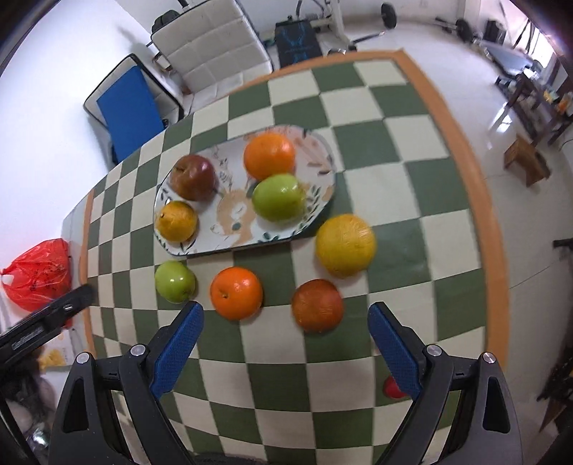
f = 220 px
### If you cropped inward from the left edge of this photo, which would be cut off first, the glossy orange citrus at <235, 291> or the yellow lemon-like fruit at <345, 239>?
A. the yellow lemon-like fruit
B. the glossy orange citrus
B

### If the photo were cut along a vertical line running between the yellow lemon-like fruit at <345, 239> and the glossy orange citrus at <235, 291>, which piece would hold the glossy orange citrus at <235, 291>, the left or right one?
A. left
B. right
A

